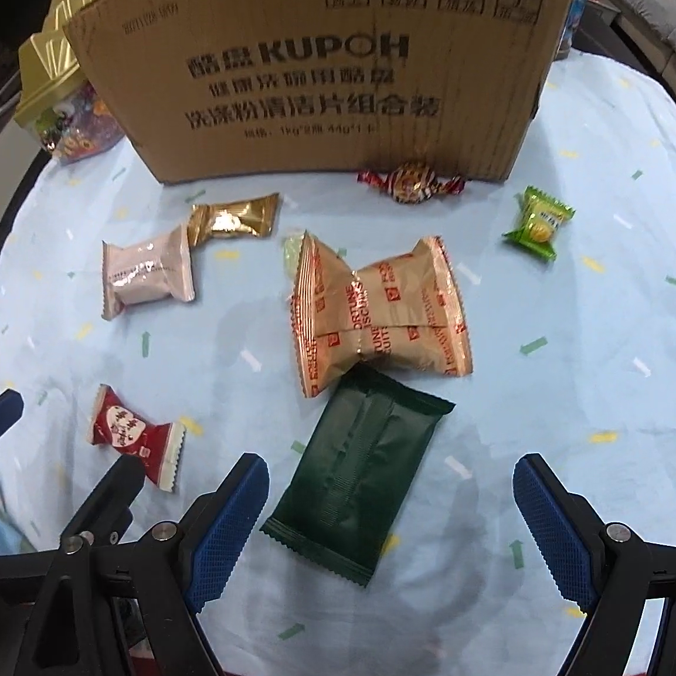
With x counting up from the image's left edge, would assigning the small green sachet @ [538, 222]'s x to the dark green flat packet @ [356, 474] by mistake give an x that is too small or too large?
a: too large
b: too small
a
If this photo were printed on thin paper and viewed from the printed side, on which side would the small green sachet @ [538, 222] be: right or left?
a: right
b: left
a
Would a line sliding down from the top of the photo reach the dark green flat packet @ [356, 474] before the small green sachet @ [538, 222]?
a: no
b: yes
a
